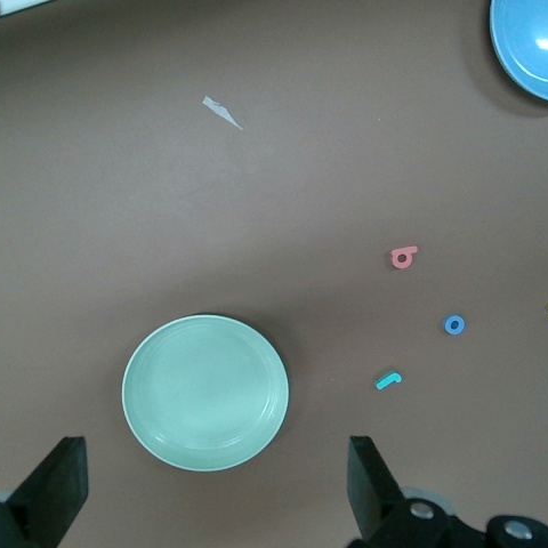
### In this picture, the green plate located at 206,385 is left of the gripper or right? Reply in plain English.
I'm going with left.

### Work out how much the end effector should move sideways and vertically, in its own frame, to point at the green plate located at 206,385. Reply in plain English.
It's 4.0 centimetres left and 10.2 centimetres down in the gripper's frame.

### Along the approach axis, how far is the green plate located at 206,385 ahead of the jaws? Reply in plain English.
37.3 centimetres more.

